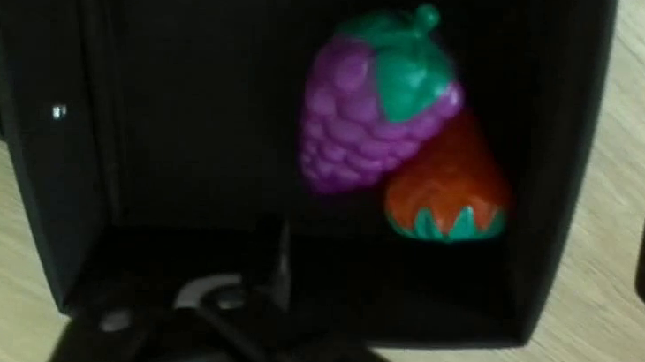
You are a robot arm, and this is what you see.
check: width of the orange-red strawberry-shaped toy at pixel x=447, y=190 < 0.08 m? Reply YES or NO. YES.
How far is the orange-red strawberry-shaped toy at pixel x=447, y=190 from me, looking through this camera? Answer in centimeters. 22.5 cm.
